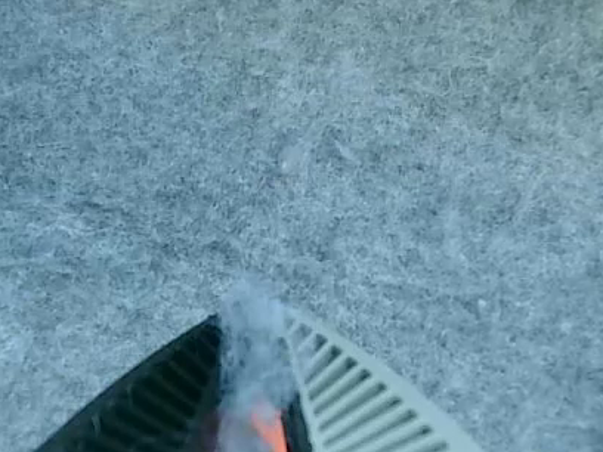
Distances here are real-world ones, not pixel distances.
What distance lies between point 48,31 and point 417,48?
0.091 m

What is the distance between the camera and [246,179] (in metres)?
0.162

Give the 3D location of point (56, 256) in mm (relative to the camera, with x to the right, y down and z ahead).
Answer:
(-59, 7, 159)

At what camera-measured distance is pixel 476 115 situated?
16.6 cm

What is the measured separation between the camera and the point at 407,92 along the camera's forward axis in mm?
166

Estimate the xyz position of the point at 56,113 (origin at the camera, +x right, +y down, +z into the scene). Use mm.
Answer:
(-59, -27, 161)

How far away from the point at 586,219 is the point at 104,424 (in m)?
0.125

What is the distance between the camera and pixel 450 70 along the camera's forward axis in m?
0.167

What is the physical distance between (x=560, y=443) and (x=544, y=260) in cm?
4.4

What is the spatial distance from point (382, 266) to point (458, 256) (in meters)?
0.019

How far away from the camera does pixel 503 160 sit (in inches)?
6.54

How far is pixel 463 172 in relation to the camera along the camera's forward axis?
16.5cm

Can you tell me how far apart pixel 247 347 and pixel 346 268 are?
0.050m

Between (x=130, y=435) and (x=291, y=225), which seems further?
(x=291, y=225)

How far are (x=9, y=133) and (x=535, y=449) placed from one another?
0.483 feet

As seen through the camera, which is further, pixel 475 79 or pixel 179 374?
pixel 475 79

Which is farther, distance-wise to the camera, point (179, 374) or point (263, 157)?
point (263, 157)

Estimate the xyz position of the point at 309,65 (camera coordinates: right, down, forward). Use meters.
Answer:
(0.002, -0.040, 0.165)

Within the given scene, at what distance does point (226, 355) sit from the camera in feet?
0.388

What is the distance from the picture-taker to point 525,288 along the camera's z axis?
16.4 centimetres

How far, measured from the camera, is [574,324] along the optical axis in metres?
0.164
